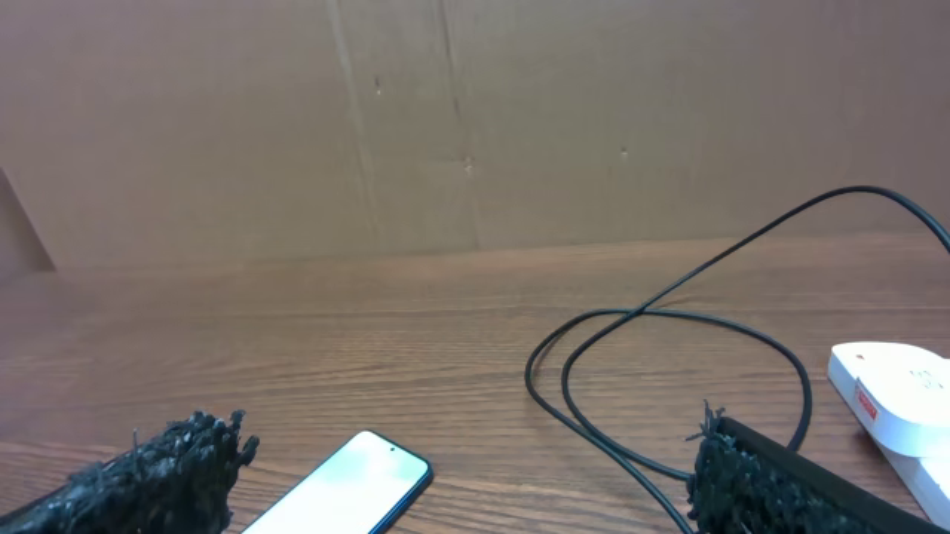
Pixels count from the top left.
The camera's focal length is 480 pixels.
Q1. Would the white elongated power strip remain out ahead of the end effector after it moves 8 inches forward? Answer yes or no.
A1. No.

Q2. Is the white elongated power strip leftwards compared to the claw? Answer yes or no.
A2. No.

